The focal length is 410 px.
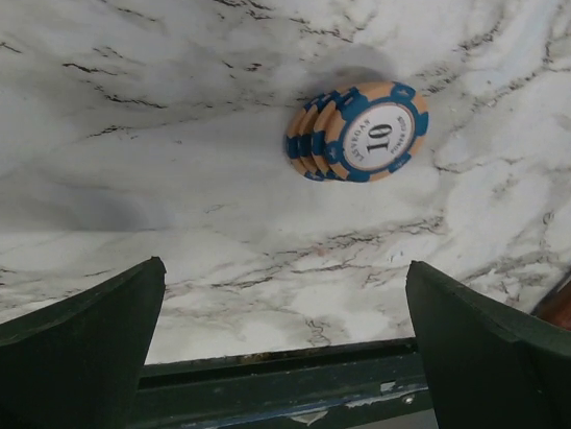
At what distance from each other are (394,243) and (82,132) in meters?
0.158

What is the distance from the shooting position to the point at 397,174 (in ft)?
0.605

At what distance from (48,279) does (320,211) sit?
11.7 centimetres

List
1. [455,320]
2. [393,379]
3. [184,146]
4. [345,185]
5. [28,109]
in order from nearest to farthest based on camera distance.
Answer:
1. [455,320]
2. [28,109]
3. [184,146]
4. [345,185]
5. [393,379]

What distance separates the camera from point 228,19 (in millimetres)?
121

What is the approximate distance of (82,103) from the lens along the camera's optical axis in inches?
4.93

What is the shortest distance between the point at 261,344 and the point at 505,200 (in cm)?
16.6

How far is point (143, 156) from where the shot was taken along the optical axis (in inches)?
5.61

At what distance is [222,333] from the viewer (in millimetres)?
229

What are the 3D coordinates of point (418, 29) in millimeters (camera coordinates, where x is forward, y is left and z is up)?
(140, -46, 64)

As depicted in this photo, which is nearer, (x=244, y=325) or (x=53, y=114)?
(x=53, y=114)

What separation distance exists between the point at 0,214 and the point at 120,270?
0.161 ft

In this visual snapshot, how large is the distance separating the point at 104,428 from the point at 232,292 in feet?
0.341

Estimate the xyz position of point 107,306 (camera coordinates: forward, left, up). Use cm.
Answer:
(10.9, 4.7, -2.4)

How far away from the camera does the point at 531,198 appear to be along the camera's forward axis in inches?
9.05

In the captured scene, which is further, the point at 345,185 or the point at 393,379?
the point at 393,379

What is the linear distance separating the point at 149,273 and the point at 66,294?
6.2 centimetres

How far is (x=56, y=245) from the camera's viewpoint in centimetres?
15.7

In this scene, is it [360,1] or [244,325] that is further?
[244,325]

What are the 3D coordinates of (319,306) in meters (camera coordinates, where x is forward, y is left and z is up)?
(0.239, -0.020, -0.054)

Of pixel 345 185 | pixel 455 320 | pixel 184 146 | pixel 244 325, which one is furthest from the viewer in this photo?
pixel 244 325

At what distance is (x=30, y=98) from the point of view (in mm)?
120

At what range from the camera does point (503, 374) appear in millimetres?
77
